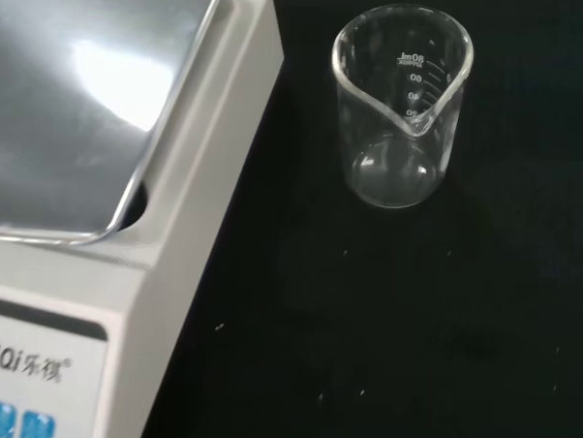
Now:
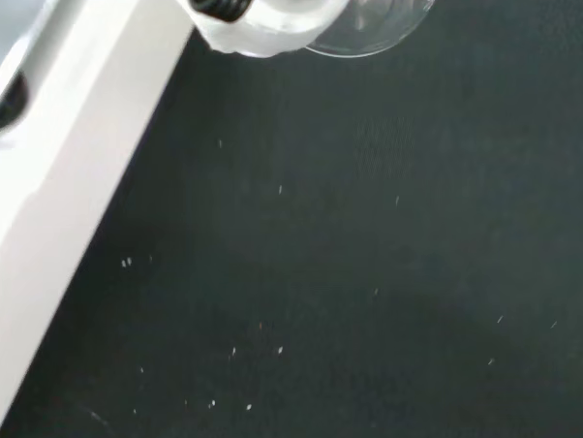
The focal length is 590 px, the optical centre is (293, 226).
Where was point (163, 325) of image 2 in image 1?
[257, 377]
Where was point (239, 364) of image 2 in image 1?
[327, 407]
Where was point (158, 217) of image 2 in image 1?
[244, 284]
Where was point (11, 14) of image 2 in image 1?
[130, 130]
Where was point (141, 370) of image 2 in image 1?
[243, 418]
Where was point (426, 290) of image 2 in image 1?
[486, 330]
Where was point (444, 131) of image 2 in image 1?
[484, 189]
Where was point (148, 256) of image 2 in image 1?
[239, 318]
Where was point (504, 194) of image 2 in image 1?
[545, 240]
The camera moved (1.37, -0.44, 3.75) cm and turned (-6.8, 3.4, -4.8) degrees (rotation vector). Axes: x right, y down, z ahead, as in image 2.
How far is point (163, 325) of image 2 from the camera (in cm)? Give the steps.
Same point in image 1: (257, 377)
Lens distortion: small
Corrected for the turn = (257, 377) rotated by (6.8, -3.4, 4.8) degrees = (213, 300)
Parallax in x = 213 − 163 = 50 px
Pixels from centre = 213 − 293 = -80 px
Depth = (focal length × move right − pixels from centre × move ahead) / parallax = (590 × 1.37 − (-80) × 3.75) / 50 = (808.3 − (-300)) / 50 = 1108.3 / 50 = 22.2 cm
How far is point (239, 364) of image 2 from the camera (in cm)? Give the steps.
Same point in image 1: (327, 407)
Lens distortion: small
Corrected for the turn = (327, 407) rotated by (6.8, -3.4, 4.8) degrees = (280, 333)
Parallax in x = 280 − 239 = 41 px
Pixels from centre = 280 − 293 = -13 px
Depth = (focal length × move right − pixels from centre × move ahead) / parallax = (590 × 1.37 − (-13) × 3.75) / 41 = (808.3 − (-48.75)) / 41 = 857.05 / 41 = 20.9 cm
